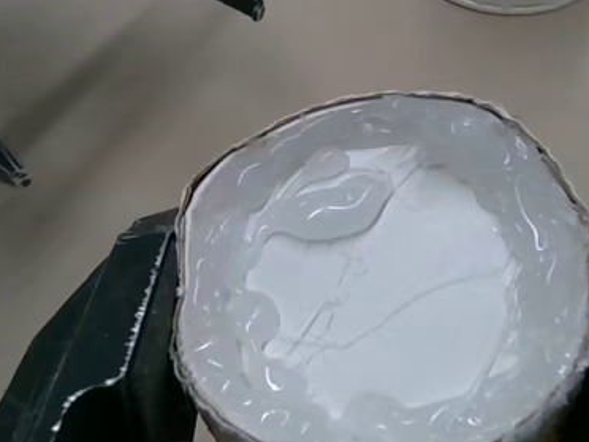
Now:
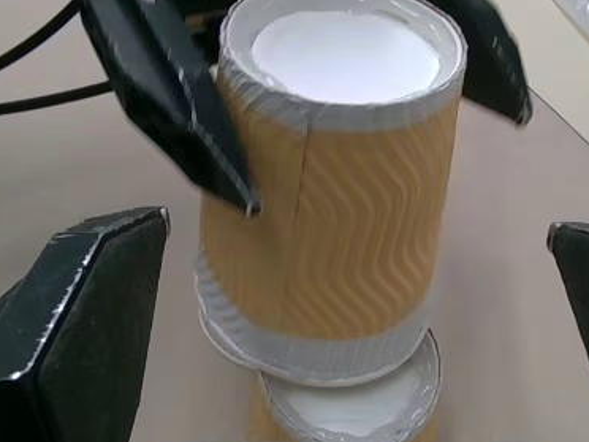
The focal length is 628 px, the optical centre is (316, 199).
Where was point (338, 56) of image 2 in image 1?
out of view
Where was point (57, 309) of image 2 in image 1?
on the gripper
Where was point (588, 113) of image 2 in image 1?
out of view
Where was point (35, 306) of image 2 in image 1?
on the gripper
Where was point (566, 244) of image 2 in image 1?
on the gripper
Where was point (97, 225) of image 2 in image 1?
on the gripper
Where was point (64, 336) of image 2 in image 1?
on the gripper
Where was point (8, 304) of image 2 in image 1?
on the gripper
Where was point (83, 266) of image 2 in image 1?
on the gripper
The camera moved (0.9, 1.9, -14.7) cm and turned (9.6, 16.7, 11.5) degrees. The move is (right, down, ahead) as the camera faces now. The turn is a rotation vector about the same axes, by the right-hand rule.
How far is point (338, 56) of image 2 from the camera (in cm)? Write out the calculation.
In image 1: out of view, so can't triangulate
Depth ≈ 13.6 cm
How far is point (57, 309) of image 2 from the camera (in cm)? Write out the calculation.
In image 1: it moves with the camera, so can't triangulate
Depth ≈ 6.3 cm
